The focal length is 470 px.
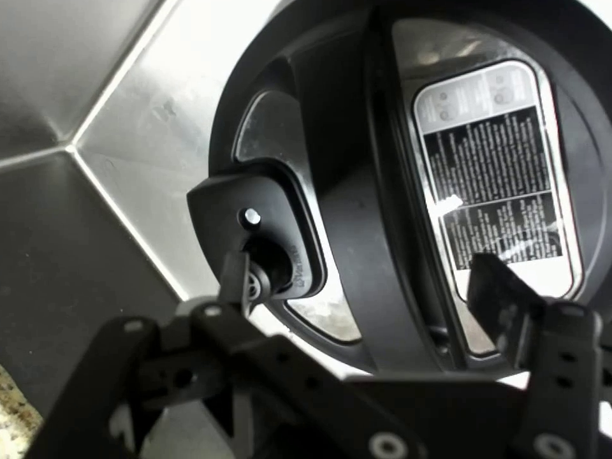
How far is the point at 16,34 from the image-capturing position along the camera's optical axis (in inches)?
8.82

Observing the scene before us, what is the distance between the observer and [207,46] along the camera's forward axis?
28.6 centimetres

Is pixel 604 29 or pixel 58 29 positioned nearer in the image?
pixel 604 29

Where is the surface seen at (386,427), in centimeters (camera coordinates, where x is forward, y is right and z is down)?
(7.5, 1.3, 3.1)

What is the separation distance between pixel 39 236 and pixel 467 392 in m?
0.31

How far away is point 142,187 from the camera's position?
13.75 inches

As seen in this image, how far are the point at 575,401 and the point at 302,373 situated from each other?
4.7cm

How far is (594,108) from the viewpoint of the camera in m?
0.19

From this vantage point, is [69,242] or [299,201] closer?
[299,201]

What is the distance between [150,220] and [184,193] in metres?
0.04

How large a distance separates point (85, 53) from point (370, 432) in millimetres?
290

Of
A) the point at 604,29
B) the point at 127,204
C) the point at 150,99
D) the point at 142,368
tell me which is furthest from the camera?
the point at 127,204

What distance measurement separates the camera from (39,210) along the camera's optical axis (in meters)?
0.32

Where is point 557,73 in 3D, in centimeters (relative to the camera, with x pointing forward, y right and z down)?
(18.7, 9.7, -6.0)

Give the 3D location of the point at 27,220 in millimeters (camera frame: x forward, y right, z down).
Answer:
(312, -193, -6)

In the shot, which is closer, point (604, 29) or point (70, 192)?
point (604, 29)

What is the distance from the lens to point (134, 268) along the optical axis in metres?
0.36

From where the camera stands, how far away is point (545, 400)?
83mm

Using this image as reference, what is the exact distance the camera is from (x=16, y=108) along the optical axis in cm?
27.8

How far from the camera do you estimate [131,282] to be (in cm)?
34.9

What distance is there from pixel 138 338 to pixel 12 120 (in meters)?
0.26

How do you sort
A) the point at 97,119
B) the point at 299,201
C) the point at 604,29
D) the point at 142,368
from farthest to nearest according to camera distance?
the point at 97,119 → the point at 299,201 → the point at 604,29 → the point at 142,368

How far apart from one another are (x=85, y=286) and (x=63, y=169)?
0.325ft
